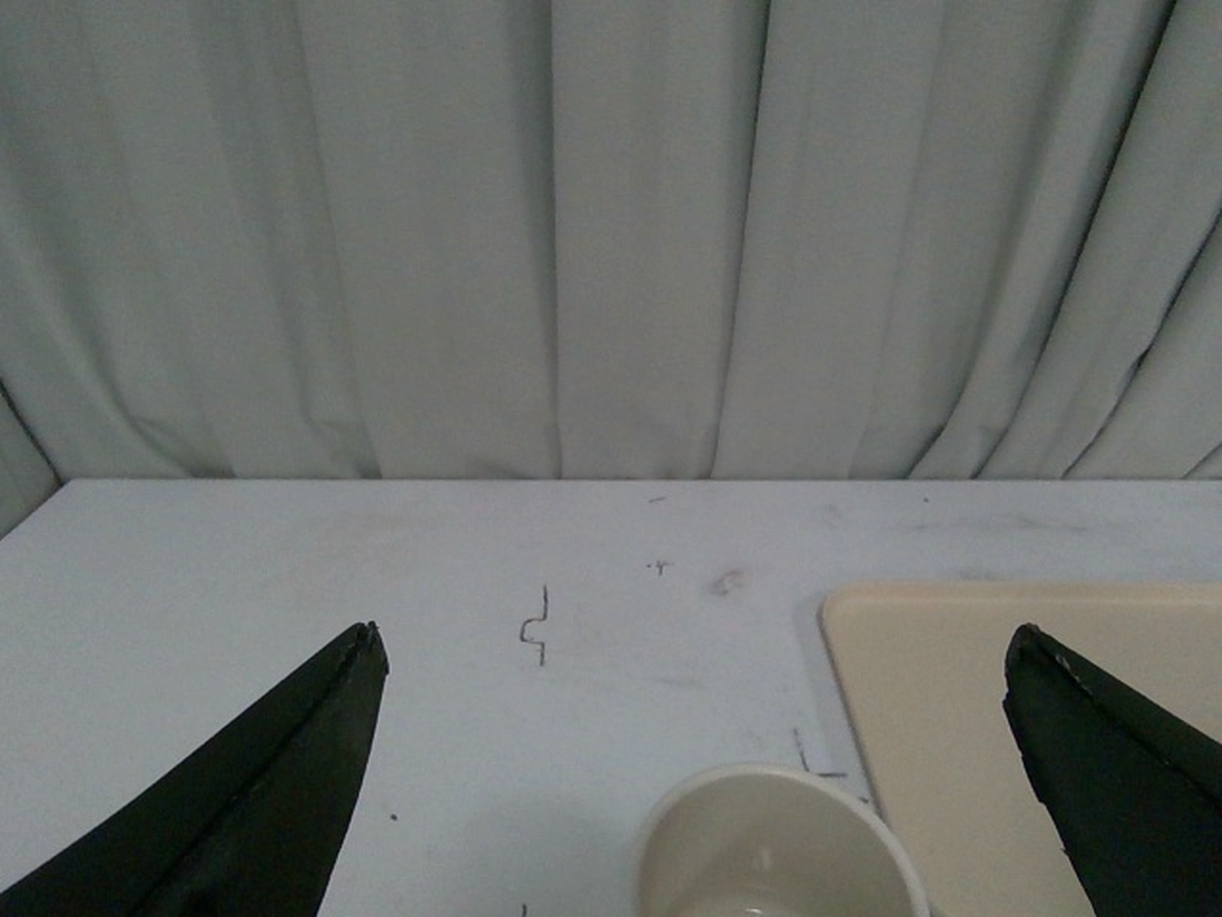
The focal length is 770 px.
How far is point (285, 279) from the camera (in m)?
0.50
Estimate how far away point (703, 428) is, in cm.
57.8
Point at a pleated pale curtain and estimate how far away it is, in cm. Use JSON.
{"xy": [611, 230], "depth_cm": 47.8}
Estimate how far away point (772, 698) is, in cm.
42.5
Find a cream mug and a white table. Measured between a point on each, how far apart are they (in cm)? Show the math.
Cream mug: pixel (774, 849), depth ≈ 30.4 cm
White table: pixel (289, 575), depth ≈ 51.4 cm
Offset in the image plane ≈ 29.4 cm
Depth offset = 51.4 - 30.4 = 21.0 cm
Straight-line distance = sqrt(offset in the image plane^2 + depth offset^2) = sqrt(29.4^2 + 21.0^2) = 36.1 cm
